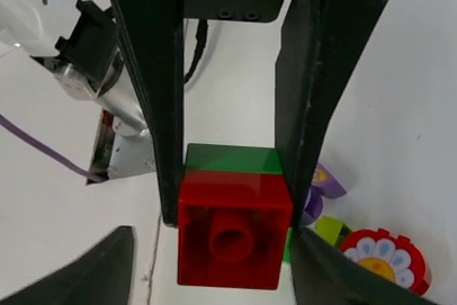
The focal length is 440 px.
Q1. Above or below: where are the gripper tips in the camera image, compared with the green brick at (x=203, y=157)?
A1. Below.

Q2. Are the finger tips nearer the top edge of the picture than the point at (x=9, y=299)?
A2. Yes.

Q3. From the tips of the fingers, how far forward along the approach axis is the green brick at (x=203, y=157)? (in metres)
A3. 0.020 m forward.

